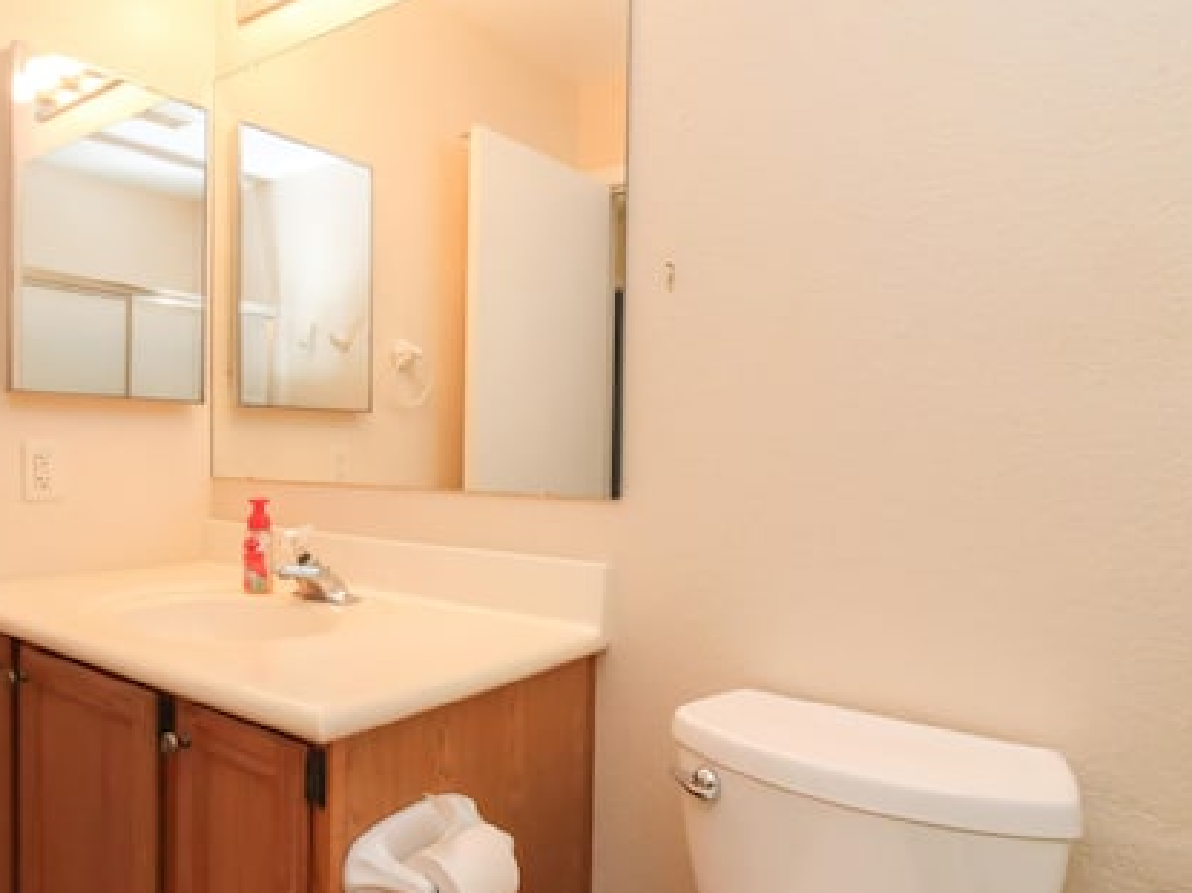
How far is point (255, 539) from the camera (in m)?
1.51
